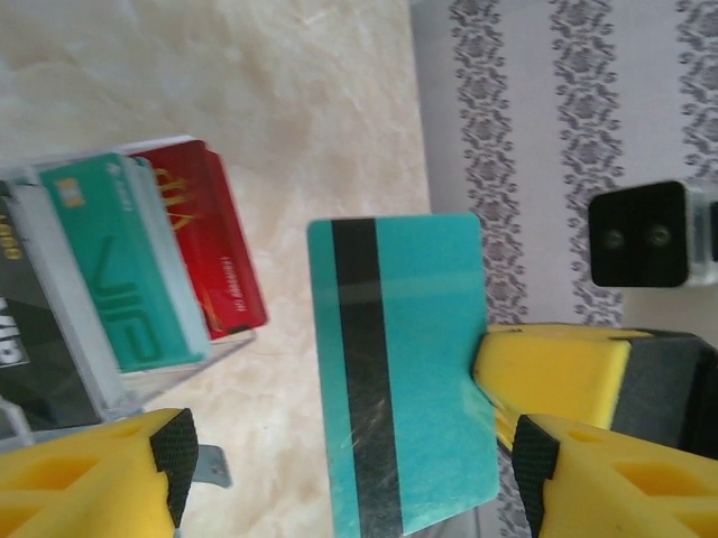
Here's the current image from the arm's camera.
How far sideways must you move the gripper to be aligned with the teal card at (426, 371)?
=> From here, 2.0 centimeters right.
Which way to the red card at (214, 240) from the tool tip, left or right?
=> The red card at (214, 240)? left.
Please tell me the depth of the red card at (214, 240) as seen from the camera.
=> Estimated at 20.0 centimeters.
